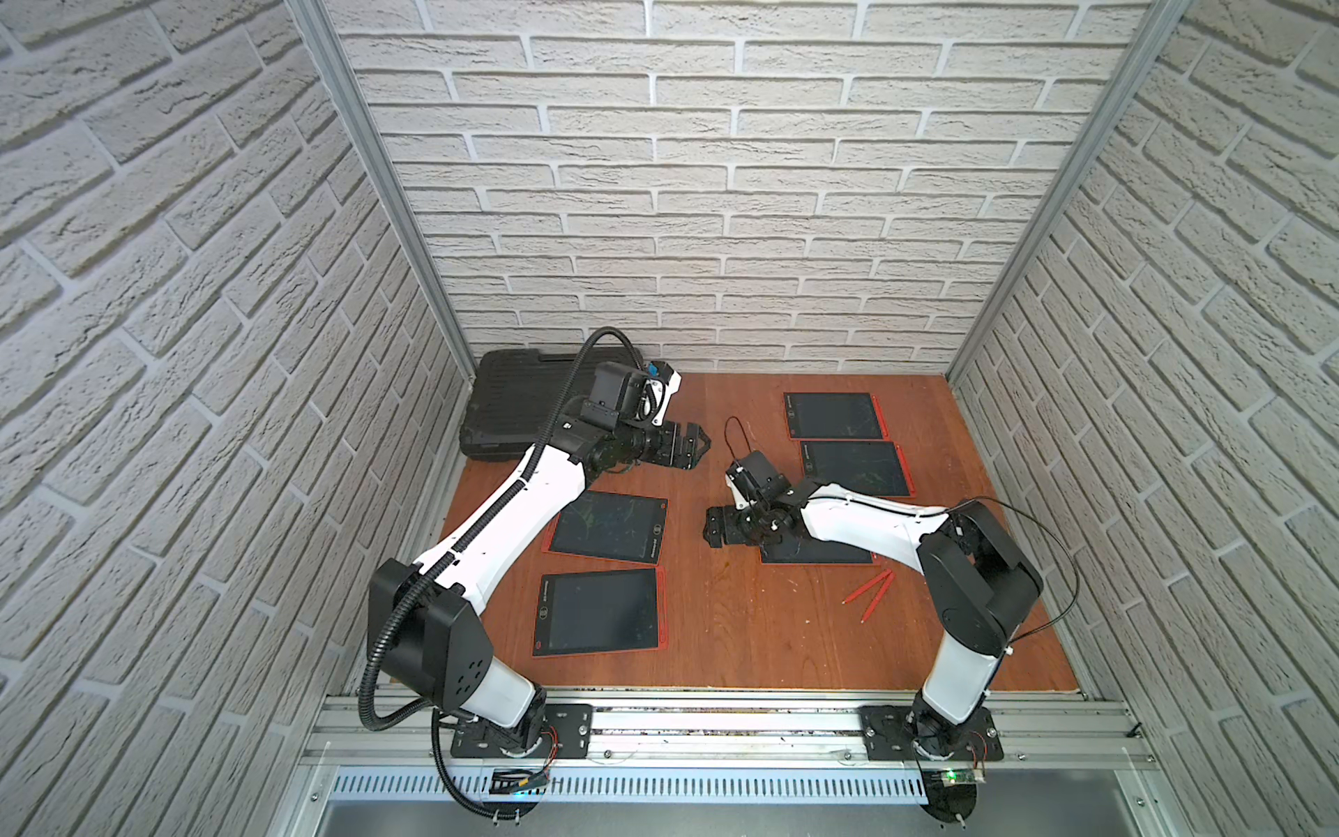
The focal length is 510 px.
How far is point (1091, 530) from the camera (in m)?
0.84
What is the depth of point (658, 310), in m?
1.14
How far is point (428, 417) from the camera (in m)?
1.08
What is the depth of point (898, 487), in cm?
103.0
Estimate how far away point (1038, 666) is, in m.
0.82
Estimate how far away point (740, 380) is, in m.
1.23
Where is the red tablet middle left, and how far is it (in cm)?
(632, 529), 96.7 cm
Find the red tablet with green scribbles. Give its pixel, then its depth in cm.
(883, 465), 107.2 cm
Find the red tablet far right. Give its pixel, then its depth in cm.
(810, 413), 115.8 cm
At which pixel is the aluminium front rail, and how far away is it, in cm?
(633, 732), 77.0 cm
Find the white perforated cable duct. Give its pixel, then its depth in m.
(838, 788), 0.718 m
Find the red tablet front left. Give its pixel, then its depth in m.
(592, 611), 1.358 m
